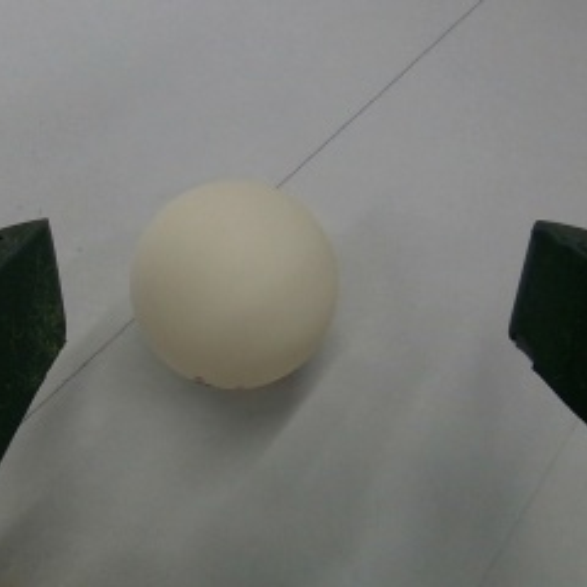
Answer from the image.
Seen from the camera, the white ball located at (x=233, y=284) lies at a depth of 85 mm.
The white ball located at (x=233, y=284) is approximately 37 mm in width.
